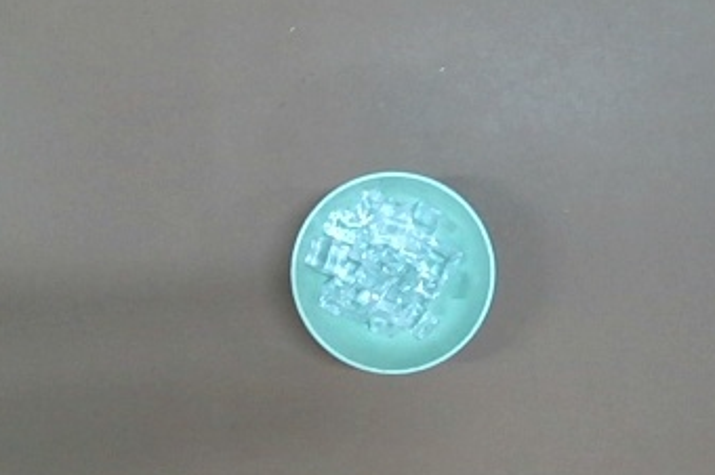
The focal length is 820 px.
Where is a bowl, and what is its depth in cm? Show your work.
Pixel: (461, 303)
Endpoints: (291, 273), (495, 273)
Span in the image = 495 - 291 = 204 px
True span: about 13.8 cm
Distance = focal length * true span / span in the image = 820 * 13.8 / 204 = 55.5 cm
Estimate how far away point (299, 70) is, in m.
0.575
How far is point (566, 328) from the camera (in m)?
0.596
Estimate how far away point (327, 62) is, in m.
0.574
